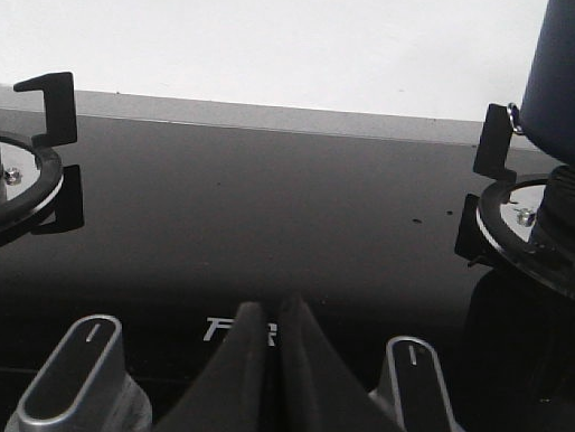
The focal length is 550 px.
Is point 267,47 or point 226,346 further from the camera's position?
point 267,47

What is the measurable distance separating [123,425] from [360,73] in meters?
0.444

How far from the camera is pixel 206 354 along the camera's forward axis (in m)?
0.227

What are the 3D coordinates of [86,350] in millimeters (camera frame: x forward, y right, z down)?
(163, -59, 39)

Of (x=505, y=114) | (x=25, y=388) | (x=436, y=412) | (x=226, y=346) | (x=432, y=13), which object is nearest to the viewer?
(x=226, y=346)

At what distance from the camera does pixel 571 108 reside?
0.270 metres

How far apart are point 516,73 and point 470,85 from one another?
4.4cm

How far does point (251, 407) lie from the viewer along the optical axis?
7.0 centimetres

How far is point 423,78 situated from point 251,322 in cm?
49.2

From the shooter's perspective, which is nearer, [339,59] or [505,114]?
[505,114]

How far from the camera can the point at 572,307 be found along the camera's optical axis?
0.277 m

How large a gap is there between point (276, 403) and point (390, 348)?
0.086m

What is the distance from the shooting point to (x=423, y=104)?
55.4 cm

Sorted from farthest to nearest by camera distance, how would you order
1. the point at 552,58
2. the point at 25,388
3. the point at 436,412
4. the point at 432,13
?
the point at 432,13
the point at 552,58
the point at 25,388
the point at 436,412

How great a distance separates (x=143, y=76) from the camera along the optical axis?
544mm

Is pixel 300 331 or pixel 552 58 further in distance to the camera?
pixel 552 58

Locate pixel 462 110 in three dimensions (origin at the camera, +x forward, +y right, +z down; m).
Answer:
(0.557, 0.176, -0.107)

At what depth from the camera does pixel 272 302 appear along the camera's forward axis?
26.3 centimetres

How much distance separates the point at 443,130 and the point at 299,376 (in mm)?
476

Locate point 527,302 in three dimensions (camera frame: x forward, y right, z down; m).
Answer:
(0.277, 0.117, 0.042)

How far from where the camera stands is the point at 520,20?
51.9 centimetres

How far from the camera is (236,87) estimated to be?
0.551 meters

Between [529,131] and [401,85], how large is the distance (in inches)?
10.20
